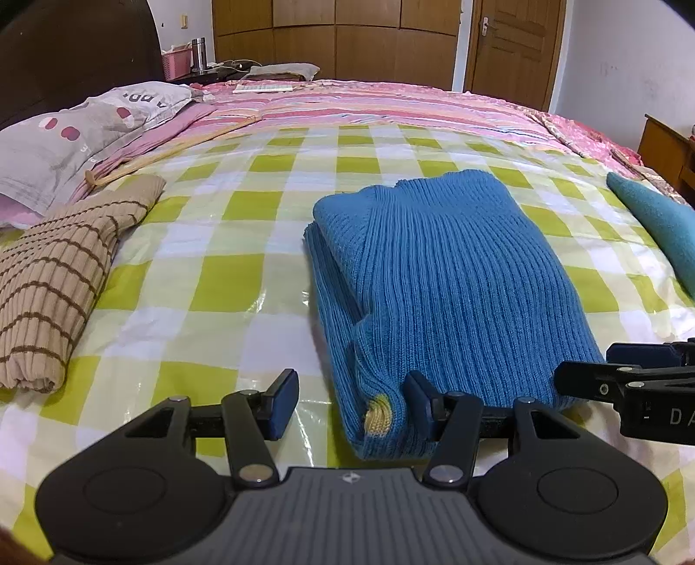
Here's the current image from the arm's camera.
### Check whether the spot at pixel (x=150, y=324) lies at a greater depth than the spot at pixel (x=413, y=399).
Yes

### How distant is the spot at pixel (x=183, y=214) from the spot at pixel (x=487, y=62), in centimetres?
293.3

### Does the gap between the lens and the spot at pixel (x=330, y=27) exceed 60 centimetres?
Yes

